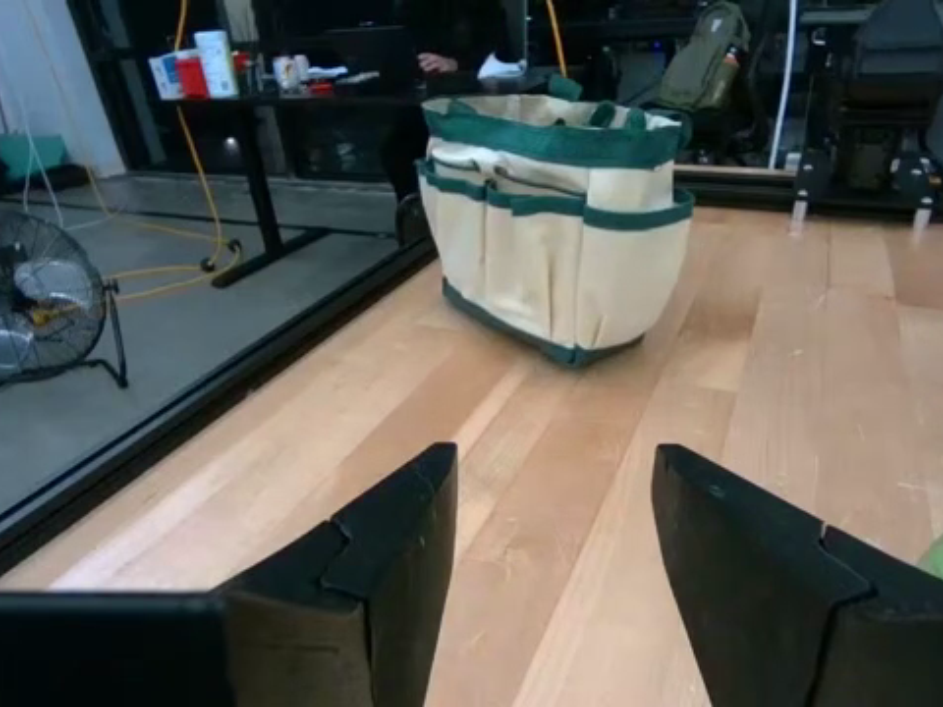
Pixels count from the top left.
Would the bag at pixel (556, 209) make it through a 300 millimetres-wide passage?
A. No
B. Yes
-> B.
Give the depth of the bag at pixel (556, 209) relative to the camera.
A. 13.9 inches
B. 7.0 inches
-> A.
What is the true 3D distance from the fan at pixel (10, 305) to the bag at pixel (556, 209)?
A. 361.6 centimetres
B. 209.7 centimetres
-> B.
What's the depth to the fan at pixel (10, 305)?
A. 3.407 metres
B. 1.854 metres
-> B.
